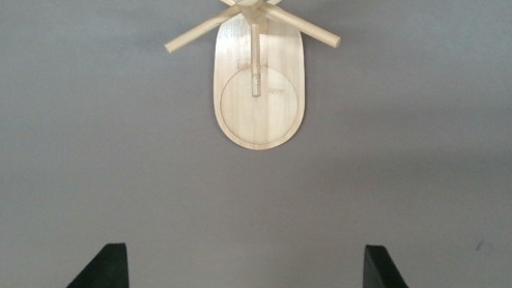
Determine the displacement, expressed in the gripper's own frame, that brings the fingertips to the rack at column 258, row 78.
left by 0.3 cm / up by 8.0 cm / forward by 28.3 cm
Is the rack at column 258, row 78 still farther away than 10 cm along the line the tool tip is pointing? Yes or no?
yes
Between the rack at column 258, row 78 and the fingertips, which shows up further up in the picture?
the rack at column 258, row 78
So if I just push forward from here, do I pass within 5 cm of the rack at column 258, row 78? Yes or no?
no
